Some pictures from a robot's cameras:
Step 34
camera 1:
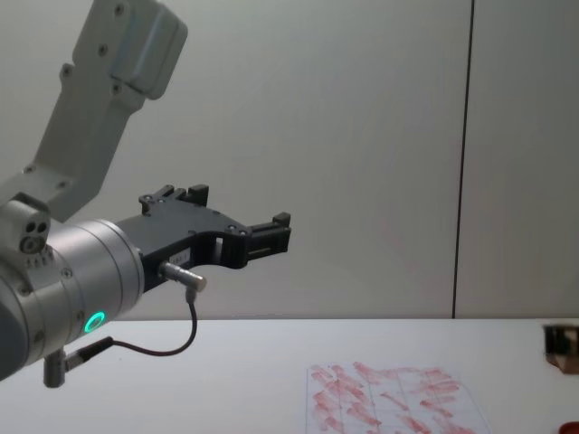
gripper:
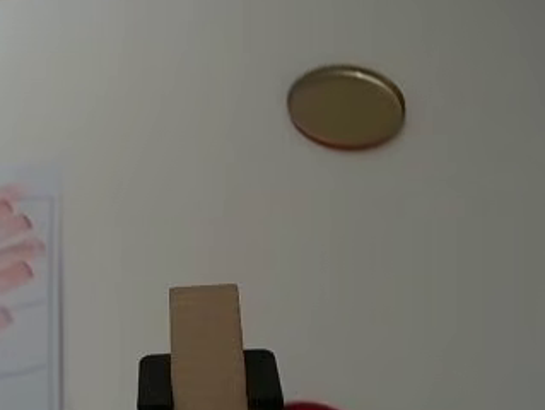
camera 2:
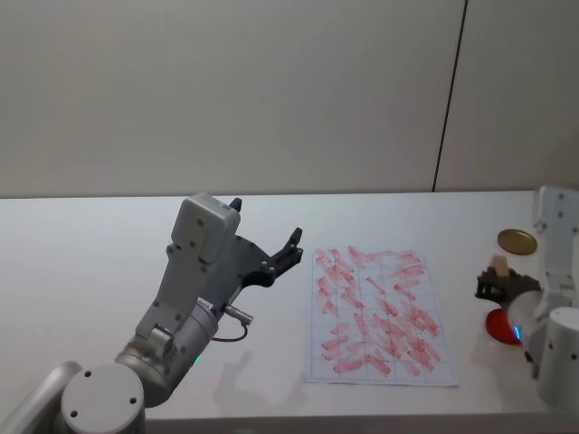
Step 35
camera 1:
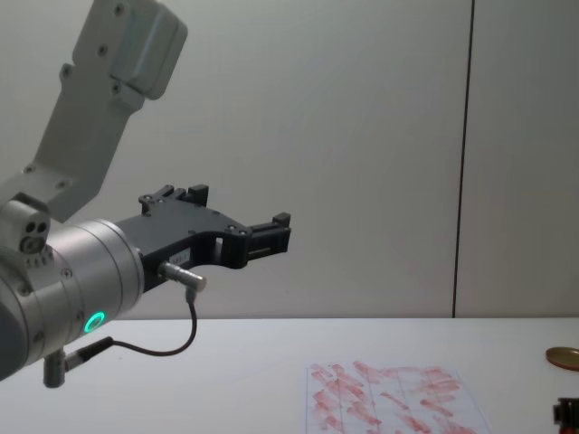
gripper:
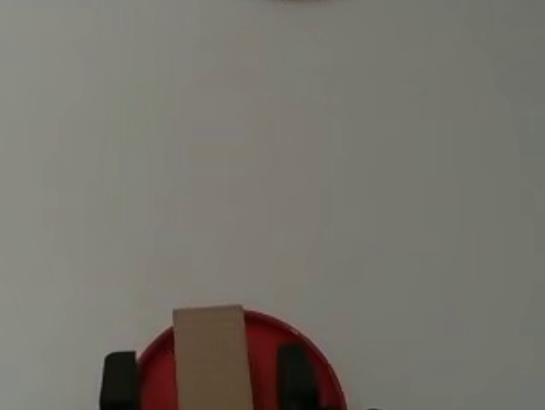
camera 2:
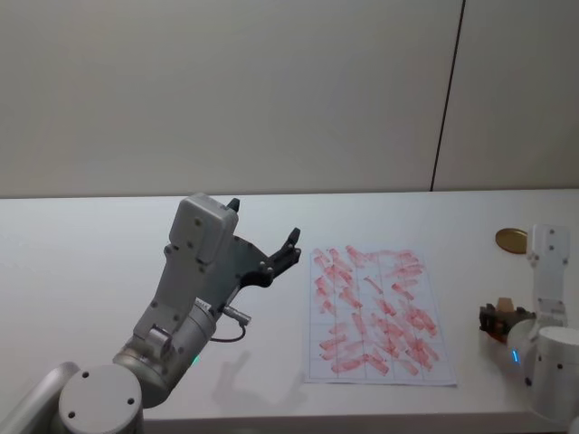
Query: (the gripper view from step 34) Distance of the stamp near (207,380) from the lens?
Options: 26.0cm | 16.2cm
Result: 16.2cm
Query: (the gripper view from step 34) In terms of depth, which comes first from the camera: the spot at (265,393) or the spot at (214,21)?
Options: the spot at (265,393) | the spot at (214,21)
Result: the spot at (265,393)
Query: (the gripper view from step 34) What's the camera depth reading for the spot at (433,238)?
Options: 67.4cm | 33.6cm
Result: 33.6cm
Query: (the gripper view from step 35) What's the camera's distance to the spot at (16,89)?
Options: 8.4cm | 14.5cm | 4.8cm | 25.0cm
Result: 25.0cm
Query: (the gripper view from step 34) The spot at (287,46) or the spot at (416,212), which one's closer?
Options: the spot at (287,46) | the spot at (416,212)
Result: the spot at (416,212)
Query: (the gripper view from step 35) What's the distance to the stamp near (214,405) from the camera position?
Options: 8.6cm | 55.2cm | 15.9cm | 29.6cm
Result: 15.9cm
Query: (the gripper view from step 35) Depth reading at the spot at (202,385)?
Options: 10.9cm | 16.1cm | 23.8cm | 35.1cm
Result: 16.1cm
